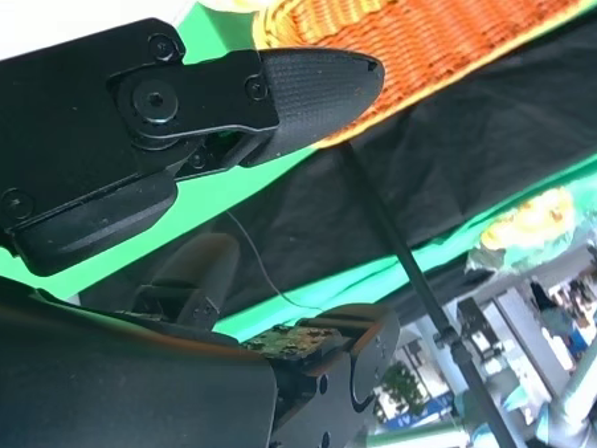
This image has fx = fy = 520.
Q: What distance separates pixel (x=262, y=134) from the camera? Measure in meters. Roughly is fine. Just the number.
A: 0.09
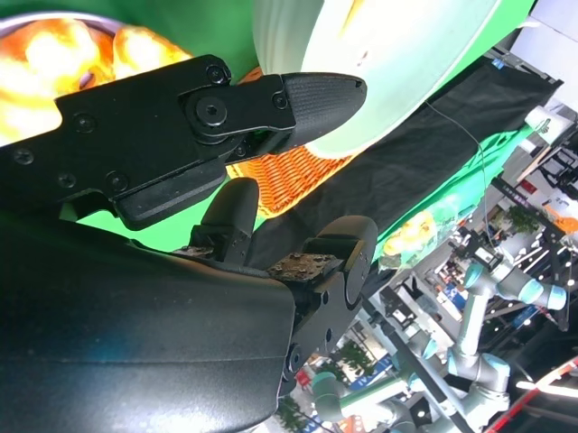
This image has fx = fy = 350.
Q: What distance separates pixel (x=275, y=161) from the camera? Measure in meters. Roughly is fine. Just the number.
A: 0.49
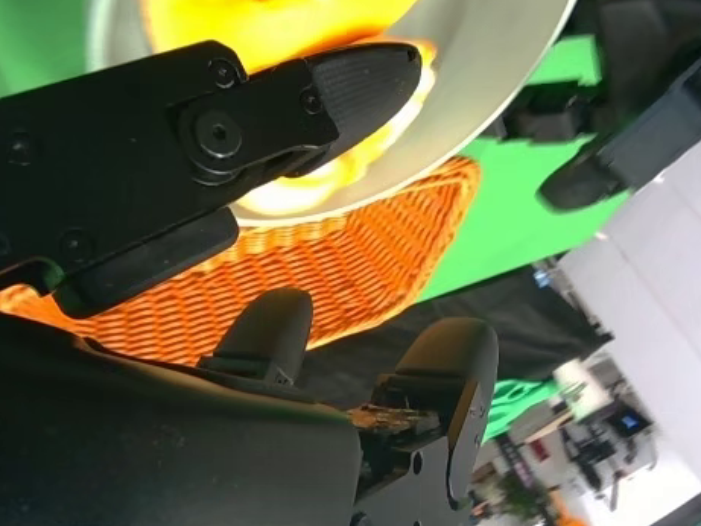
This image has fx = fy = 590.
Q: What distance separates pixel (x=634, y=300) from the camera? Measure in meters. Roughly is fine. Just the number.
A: 2.21
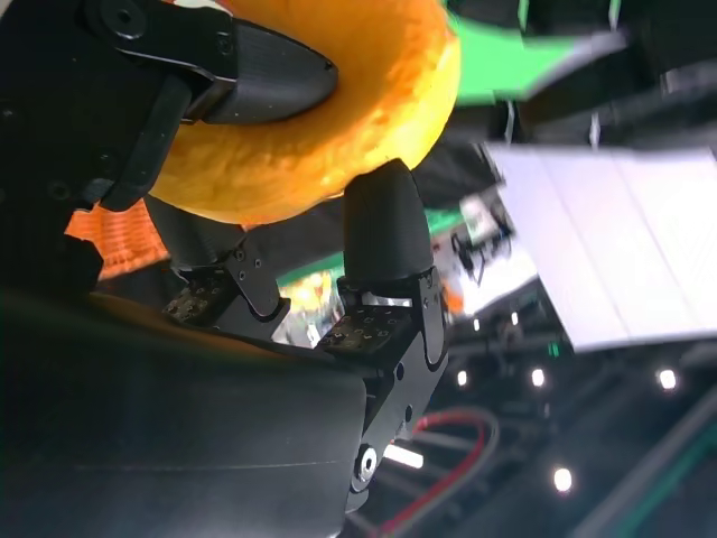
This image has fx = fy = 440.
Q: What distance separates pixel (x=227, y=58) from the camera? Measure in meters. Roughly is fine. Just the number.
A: 0.07
